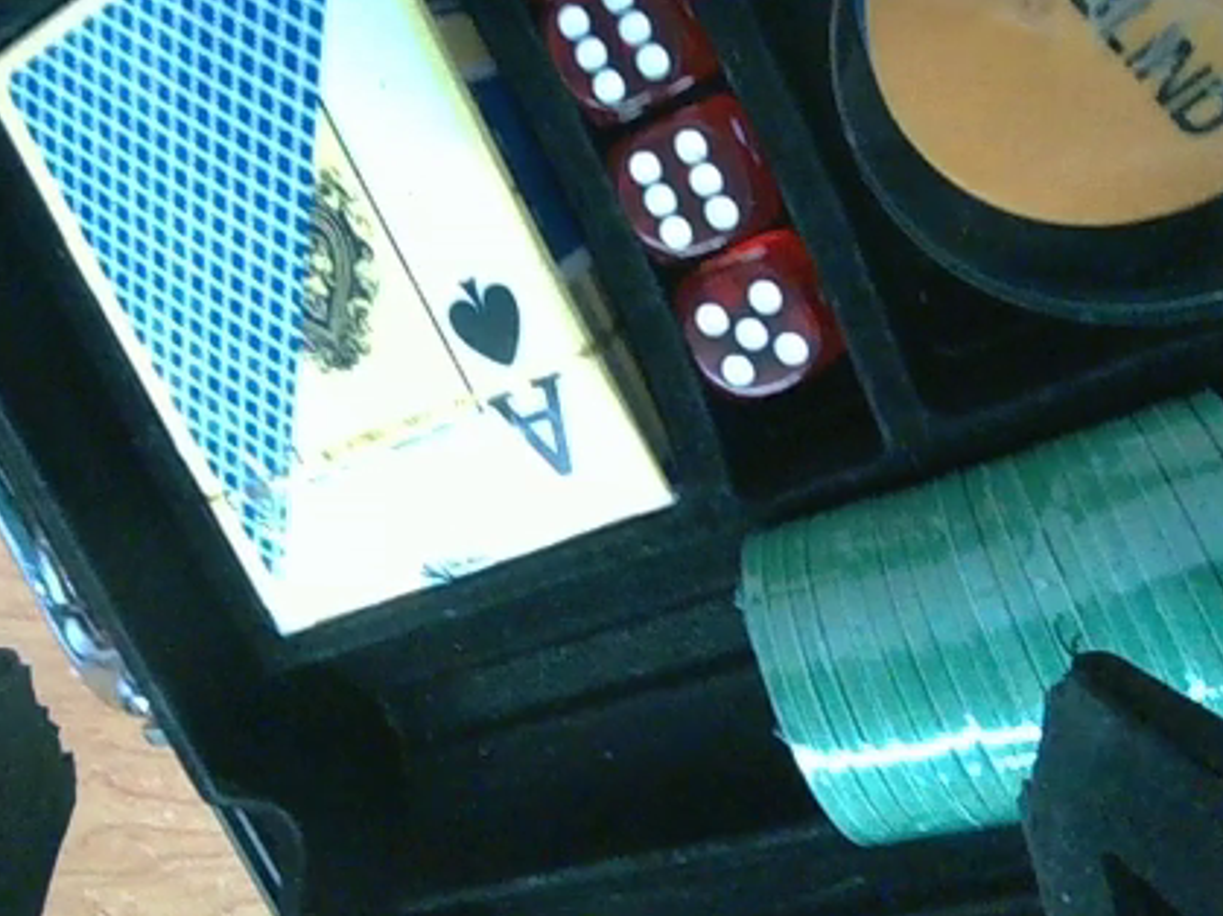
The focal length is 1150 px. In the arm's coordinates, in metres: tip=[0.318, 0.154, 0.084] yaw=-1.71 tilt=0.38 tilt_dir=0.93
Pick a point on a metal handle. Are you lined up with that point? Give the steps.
Metal handle: at (68, 628)
Going straight down, the gripper lands at: (672, 485)
Offset right in the picture ≈ -0.113 m
Offset up in the picture ≈ -0.053 m
Picture right, in the arm's axes = (cos(yaw), sin(yaw)) = (cos(-1.71), sin(-1.71)) = (-0.139, -0.990)
Picture up, in the arm's axes = (-sin(yaw), cos(yaw)) = (0.990, -0.139)
Move = offset right × picture right + offset up × picture up = -0.113 × (-0.139, -0.990) + (-0.053) × (0.990, -0.139) = (-0.037, 0.119) m
Goal = tip + move = (0.318, 0.154) + (-0.037, 0.119) = (0.281, 0.273) m
Length of the move = √((-0.037)² + 0.119²) = 0.125 m
Lined up (within 0.02 m)? 0.125 ≥ 0.02, so no
